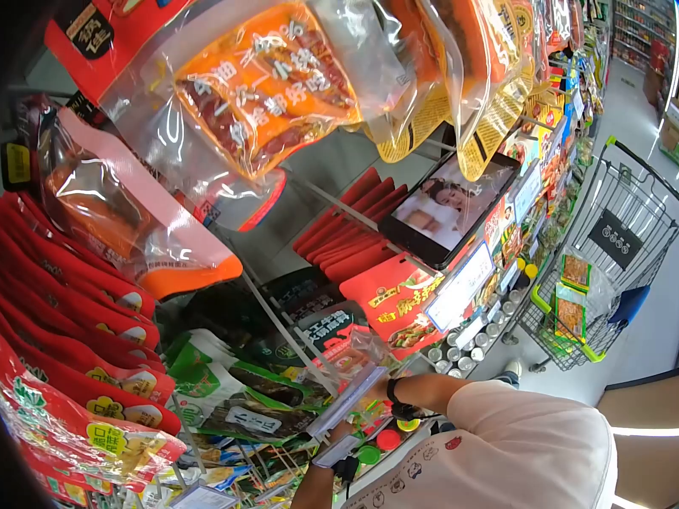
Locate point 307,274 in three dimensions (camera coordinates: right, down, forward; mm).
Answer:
(-40, 25, 328)

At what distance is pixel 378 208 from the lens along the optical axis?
12.14 inches

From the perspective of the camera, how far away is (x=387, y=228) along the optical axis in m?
0.236

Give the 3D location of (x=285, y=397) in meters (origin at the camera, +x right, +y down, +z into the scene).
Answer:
(-0.092, 0.226, 0.368)

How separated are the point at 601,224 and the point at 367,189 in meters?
1.059

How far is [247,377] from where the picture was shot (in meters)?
0.317

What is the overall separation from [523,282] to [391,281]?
109.0 centimetres

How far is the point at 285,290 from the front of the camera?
32.6 centimetres

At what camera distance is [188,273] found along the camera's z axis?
11.1 centimetres

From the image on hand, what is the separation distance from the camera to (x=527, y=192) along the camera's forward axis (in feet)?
0.732

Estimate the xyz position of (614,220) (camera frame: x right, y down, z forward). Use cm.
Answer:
(104.3, -13.2, 57.0)

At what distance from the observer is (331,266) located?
297 millimetres

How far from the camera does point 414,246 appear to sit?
8.48 inches

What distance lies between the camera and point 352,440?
0.333 metres
